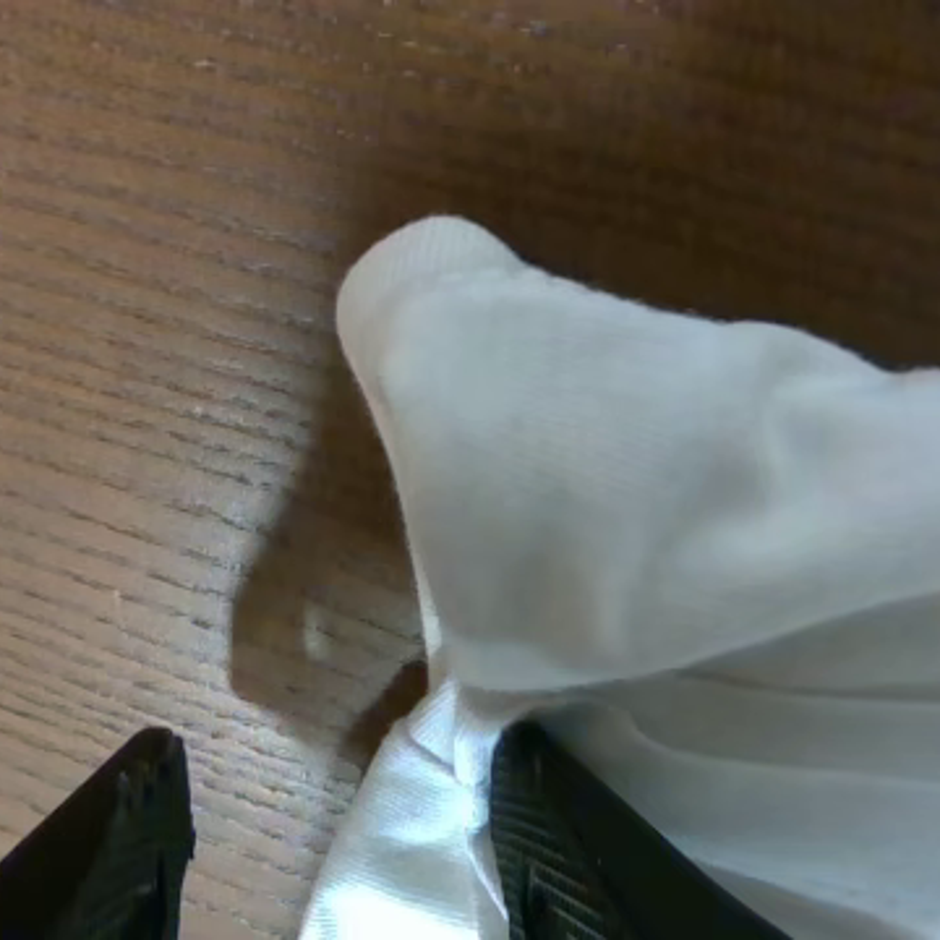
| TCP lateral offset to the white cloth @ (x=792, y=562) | 4.4 cm right |
